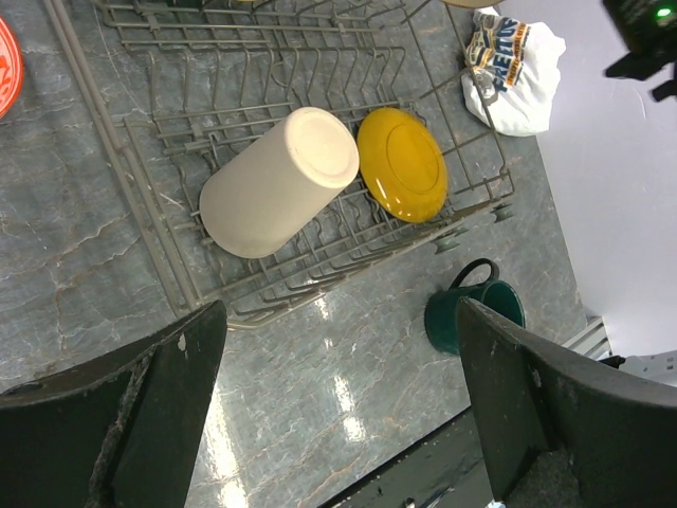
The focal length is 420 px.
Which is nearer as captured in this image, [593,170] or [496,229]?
[496,229]

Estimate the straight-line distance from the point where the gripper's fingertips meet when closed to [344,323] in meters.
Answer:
0.292

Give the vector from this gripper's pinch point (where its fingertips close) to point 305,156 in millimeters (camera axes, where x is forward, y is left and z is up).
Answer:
(117, 24, 82)

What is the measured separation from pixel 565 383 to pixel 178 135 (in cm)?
36.9

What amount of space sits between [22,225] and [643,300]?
91.4 centimetres

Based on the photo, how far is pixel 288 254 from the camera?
409 millimetres

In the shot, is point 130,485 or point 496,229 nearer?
point 130,485

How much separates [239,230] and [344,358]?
18.1 cm

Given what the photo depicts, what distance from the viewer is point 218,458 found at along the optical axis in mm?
335

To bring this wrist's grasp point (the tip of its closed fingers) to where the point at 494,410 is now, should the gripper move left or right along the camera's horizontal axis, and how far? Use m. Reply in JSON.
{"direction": "right", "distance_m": 0.042}

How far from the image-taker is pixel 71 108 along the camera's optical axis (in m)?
0.318

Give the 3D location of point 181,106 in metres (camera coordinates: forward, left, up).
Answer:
(0.373, 0.148, 0.135)

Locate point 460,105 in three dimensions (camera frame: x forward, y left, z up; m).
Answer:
(0.656, -0.185, 0.239)

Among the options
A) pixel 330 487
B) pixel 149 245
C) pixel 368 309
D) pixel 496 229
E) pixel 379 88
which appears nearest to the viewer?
pixel 149 245

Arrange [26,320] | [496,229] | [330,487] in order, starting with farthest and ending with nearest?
1. [496,229]
2. [330,487]
3. [26,320]

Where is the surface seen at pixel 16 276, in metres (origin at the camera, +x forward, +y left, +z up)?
(0.278, 0.223, -0.014)

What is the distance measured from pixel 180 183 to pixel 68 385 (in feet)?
1.024

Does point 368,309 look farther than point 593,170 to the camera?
No

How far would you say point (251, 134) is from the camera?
411mm

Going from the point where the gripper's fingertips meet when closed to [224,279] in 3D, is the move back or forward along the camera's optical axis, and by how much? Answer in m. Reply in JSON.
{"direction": "forward", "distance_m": 0.214}

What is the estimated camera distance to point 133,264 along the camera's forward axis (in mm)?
325

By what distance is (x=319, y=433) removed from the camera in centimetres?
39.5

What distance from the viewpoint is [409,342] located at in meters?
0.490

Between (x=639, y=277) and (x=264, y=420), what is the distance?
2.407 feet

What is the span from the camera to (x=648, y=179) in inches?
28.30

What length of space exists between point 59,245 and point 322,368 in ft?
0.809

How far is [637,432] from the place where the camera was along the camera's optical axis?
0.184 feet
